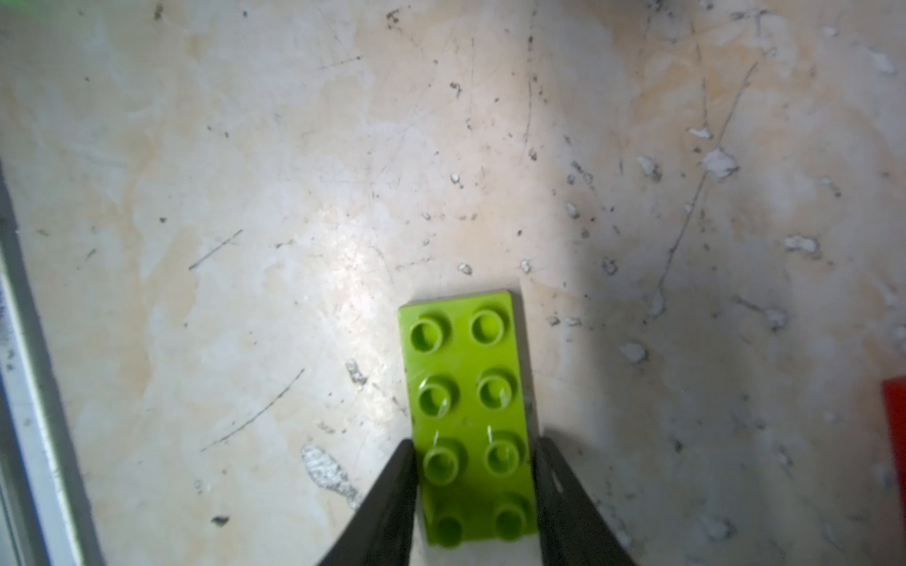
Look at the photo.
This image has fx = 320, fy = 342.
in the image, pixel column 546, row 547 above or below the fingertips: below
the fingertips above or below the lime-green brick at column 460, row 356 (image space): below
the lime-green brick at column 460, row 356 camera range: 0.09 m
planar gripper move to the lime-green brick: left: 0.00 m / up: 0.03 m
